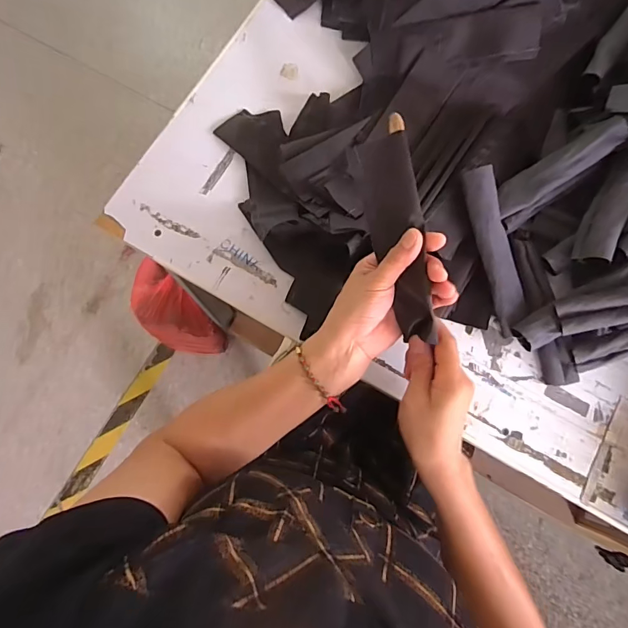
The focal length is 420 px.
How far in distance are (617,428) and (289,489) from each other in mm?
382

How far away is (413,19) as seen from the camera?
19.77 inches

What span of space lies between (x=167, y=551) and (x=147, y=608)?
0.091 feet

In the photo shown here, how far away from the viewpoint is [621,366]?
48.1 centimetres

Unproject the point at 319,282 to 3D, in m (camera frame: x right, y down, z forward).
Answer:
(0.006, -0.035, 0.467)

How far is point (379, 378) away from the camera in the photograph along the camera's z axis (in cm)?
47.1

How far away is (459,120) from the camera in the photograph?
1.626ft

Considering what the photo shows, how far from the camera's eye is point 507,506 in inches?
45.13

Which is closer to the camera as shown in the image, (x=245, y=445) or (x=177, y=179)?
(x=245, y=445)

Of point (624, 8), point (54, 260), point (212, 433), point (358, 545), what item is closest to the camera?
point (358, 545)

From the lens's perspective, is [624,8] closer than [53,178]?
Yes

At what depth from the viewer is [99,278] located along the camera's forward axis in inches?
49.13

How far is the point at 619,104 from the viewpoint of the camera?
0.46 m

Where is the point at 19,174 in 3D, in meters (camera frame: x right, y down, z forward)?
(-0.942, -0.446, 1.347)

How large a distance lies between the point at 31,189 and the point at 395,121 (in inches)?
55.33

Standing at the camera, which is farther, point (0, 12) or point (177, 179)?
point (0, 12)

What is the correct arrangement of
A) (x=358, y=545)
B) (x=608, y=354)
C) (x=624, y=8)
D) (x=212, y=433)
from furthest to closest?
(x=624, y=8), (x=608, y=354), (x=212, y=433), (x=358, y=545)

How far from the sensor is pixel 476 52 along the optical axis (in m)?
0.50

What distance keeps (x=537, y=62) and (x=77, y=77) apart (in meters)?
1.59

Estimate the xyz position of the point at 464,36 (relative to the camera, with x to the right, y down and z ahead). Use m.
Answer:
(0.177, -0.325, 0.495)

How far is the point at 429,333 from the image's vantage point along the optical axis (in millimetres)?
383

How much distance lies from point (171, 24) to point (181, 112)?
4.407 ft

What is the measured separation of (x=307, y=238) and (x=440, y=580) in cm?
33.9
